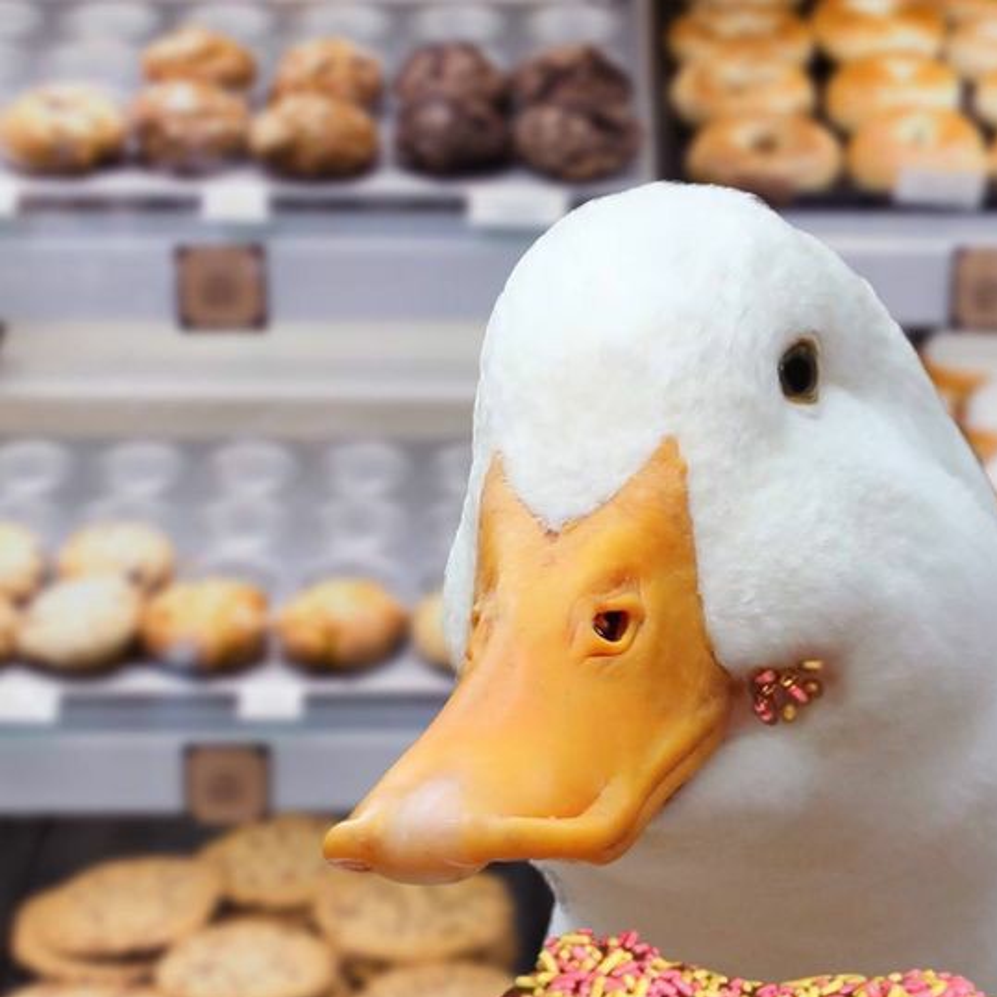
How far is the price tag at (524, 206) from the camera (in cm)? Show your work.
Edge pixels: (465, 204), (569, 207)
Actual size ≈ 9.4 cm
Size in pixels = √((569 − 465)² + (207 − 204)²) = 104 px
Focal length ≈ 2250 px
Depth = focal length × actual size ÷ size in pixels = 2250 × 9.4 ÷ 104 = 203.4 cm
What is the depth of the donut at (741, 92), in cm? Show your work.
Edge pixels: (669, 95), (810, 79)
Actual size ≈ 15.6 cm
Size in pixels = √((810 − 669)² + (95 − 79)²) = 142 px
Depth = focal length × actual size ÷ size in pixels = 2250 × 15.6 ÷ 142 = 247.2 cm
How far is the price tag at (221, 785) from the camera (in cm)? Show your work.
Edge pixels: (183, 785), (271, 785)
Actual size ≈ 8.5 cm
Size in pixels = 271 − 183 = 88 px
Depth = focal length × actual size ÷ size in pixels = 2250 × 8.5 ÷ 88 = 217.3 cm
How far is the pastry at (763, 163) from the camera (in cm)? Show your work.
Edge pixels: (685, 157), (842, 157)
Actual size ≈ 16.2 cm
Size in pixels = 842 − 685 = 157 px
Depth = focal length × actual size ÷ size in pixels = 2250 × 16.2 ÷ 157 = 232.2 cm
